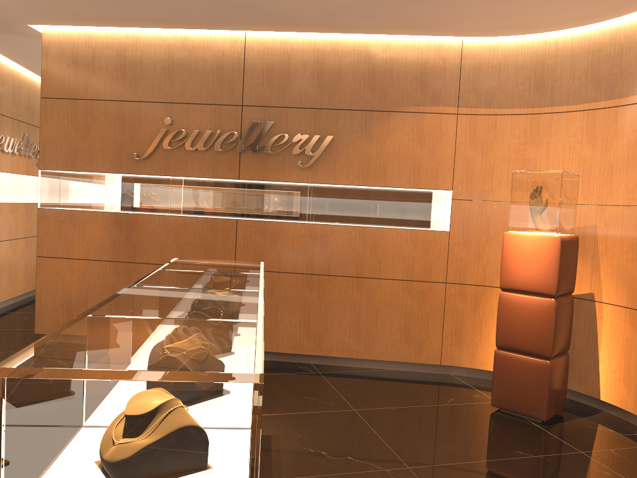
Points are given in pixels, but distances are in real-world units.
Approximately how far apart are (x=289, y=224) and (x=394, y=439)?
8.03ft

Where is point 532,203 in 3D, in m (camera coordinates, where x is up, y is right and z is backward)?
(0.29, 1.71, -4.41)

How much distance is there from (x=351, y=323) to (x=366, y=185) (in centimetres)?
140

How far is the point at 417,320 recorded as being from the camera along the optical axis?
218 inches

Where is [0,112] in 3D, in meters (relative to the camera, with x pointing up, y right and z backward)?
(1.64, -4.14, -7.20)

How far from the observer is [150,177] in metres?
5.70

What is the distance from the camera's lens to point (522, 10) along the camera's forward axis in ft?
14.8

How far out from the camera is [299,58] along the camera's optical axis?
5.50 m

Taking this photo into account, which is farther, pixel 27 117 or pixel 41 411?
pixel 27 117

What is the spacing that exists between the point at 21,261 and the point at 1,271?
0.61 metres

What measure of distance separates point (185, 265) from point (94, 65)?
3.43 m

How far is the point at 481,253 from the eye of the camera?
5416 mm

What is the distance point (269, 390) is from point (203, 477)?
362cm

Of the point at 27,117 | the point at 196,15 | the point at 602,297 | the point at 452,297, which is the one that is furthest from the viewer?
the point at 27,117

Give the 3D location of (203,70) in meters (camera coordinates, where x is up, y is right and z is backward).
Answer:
(1.71, -1.17, -5.59)

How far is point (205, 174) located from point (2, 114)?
3531 millimetres

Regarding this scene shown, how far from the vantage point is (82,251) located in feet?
19.0

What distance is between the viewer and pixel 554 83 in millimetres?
5065

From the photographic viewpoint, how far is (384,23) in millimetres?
5018

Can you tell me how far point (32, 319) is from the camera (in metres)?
7.00

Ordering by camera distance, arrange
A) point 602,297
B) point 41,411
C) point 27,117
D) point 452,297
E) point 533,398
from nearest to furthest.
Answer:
point 41,411, point 533,398, point 602,297, point 452,297, point 27,117

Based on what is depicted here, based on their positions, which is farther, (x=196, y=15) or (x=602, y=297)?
(x=196, y=15)

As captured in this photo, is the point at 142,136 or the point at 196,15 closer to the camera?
the point at 196,15
